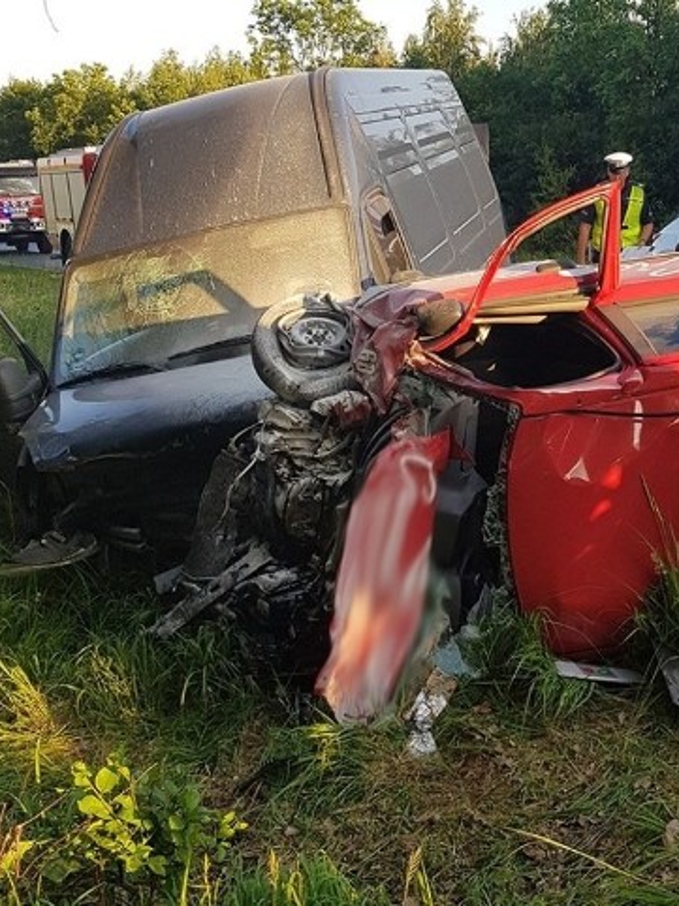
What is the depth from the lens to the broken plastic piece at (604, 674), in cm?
326.8
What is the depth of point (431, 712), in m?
3.250
